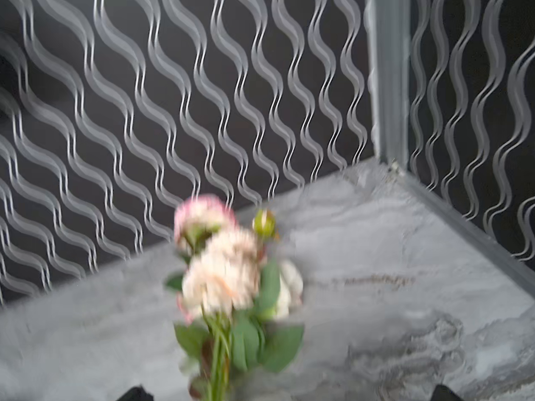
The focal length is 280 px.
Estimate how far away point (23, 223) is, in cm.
42.4
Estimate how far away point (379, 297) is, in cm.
29.2
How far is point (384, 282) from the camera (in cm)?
30.2
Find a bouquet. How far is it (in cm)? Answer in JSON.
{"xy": [239, 290], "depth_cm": 26.2}
